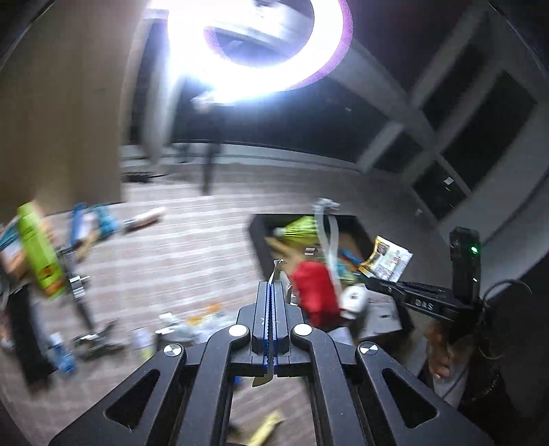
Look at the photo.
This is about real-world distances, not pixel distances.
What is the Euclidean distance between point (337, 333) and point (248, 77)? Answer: 424 mm.
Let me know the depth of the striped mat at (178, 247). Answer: 293 mm.
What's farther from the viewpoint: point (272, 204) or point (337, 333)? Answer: Point (272, 204).
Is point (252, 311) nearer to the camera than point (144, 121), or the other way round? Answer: Point (252, 311).
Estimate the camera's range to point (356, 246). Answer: 474 mm.
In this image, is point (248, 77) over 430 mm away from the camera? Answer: No.
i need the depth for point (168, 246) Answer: 287 mm.
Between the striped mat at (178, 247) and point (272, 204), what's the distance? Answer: 214 mm.
